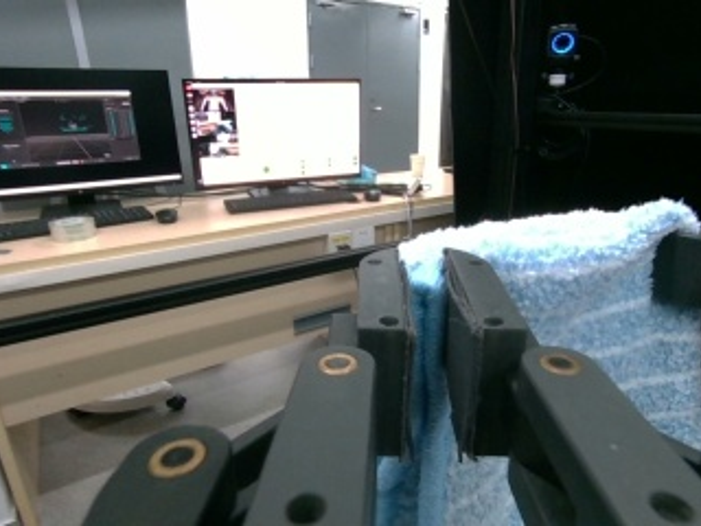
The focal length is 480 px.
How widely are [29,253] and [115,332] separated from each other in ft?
0.913

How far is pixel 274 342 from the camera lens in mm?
1533

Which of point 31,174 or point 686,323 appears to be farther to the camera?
point 31,174

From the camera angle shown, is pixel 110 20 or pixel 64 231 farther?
pixel 110 20

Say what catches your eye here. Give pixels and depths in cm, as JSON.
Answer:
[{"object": "towel", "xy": [590, 296], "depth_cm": 13.6}]

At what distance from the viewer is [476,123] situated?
1.289 meters

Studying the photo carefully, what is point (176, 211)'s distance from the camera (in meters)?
1.445

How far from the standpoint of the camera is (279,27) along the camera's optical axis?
3674 mm

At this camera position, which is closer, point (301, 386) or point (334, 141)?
point (301, 386)

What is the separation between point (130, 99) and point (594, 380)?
1.658 meters

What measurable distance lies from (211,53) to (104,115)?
2305mm

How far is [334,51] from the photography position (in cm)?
409.2

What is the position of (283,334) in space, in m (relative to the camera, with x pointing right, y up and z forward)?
(-0.212, -0.228, 1.539)

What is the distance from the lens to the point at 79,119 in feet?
4.686

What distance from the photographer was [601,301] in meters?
0.139

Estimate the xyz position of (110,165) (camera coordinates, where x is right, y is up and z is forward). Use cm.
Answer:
(-73.9, 30.1, 149.9)

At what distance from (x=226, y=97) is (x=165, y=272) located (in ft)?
2.075

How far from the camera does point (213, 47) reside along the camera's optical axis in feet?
11.382
